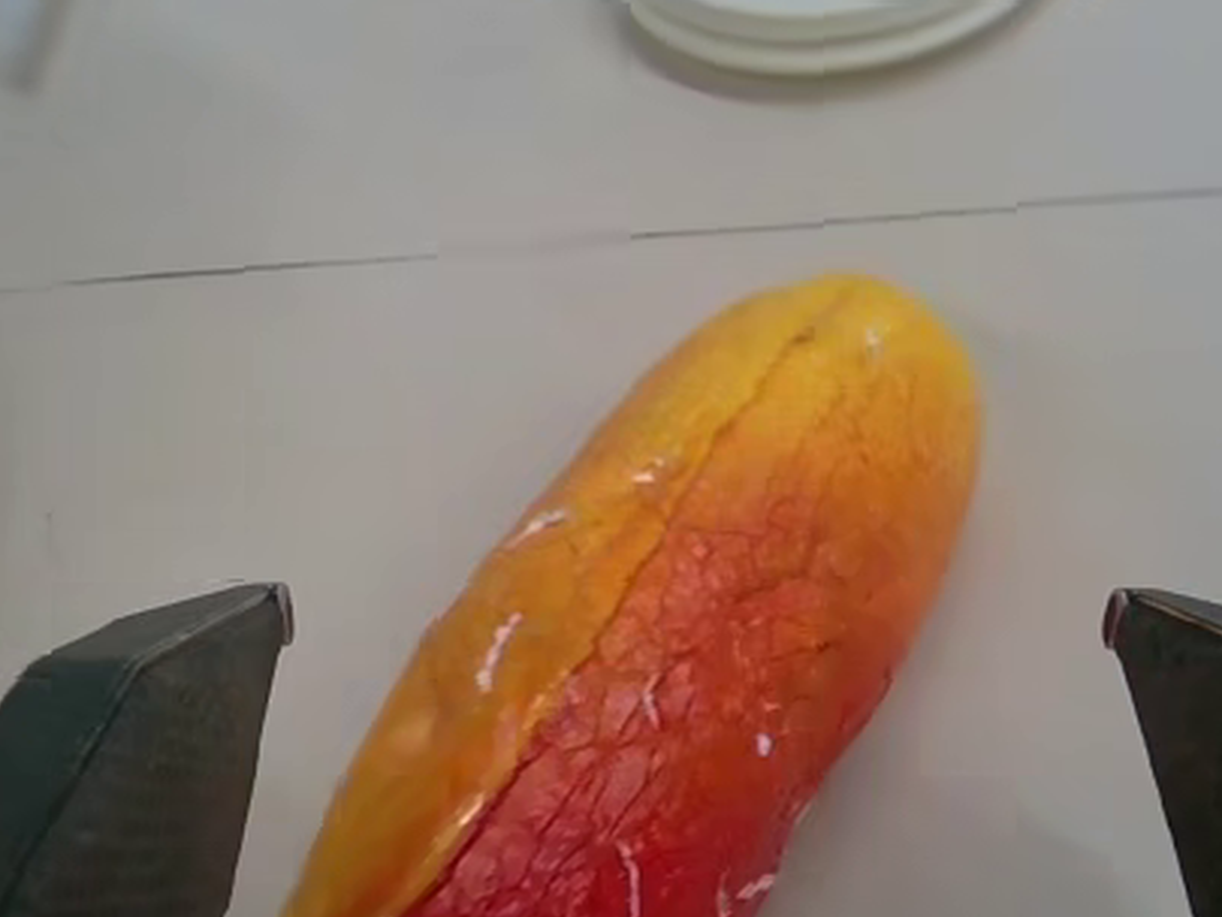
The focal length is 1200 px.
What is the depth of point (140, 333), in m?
0.216
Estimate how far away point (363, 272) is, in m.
0.215
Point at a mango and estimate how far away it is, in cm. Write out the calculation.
Location: (650, 713)
Edges: (436, 619), (795, 830)
Span in pixels = sqrt((795 - 436)**2 + (830 - 619)**2) = 416 px
Real span ~ 4.2 cm
Depth = focal length * real span / span in pixels = 1200 * 4.2 / 416 = 12.1 cm
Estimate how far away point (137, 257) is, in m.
0.227
